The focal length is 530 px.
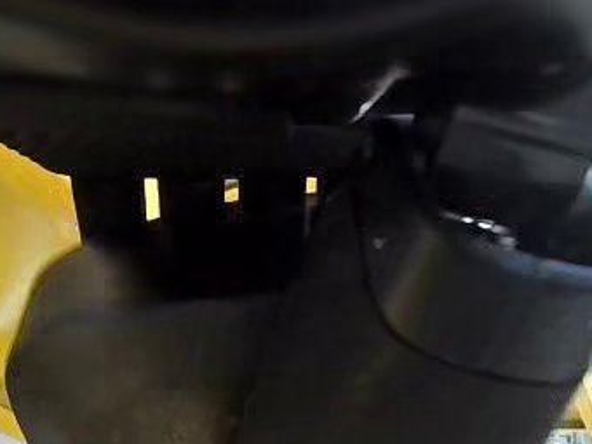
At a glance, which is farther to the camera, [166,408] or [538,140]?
[166,408]

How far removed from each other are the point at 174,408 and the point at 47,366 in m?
0.025

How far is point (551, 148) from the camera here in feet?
0.216

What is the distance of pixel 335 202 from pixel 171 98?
0.028 metres

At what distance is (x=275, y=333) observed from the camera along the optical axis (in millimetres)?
84

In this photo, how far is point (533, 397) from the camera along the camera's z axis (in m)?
0.072

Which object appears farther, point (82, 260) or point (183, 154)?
point (82, 260)

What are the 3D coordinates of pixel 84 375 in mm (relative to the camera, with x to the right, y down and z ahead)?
(-39, 28, 92)

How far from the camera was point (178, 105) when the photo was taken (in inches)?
2.50

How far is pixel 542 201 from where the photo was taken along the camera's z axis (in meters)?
0.069

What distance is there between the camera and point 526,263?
0.065 m

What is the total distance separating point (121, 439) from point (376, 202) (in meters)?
0.066

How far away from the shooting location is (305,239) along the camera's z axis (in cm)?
9.5

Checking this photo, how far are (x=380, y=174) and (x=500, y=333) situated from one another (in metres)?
0.025

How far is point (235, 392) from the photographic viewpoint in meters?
0.091

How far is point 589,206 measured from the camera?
7.2 cm

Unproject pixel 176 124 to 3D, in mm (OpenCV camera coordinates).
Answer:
(-15, -12, 65)

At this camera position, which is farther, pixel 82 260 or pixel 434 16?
pixel 82 260

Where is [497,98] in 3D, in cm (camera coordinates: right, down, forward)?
(2.3, -1.4, 6.5)

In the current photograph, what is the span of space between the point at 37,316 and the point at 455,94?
0.260 ft

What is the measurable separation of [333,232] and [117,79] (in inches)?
1.40
